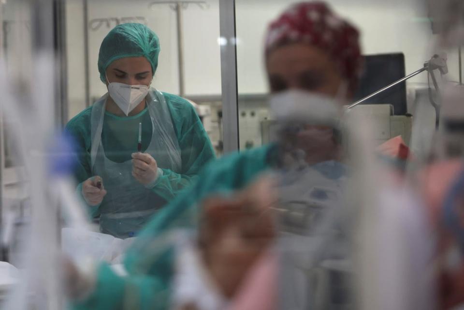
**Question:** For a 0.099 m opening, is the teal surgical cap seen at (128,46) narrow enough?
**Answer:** No

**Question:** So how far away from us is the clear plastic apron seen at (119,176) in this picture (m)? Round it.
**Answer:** 2.6 m

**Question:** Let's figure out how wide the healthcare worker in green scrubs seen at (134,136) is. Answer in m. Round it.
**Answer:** 0.5 m

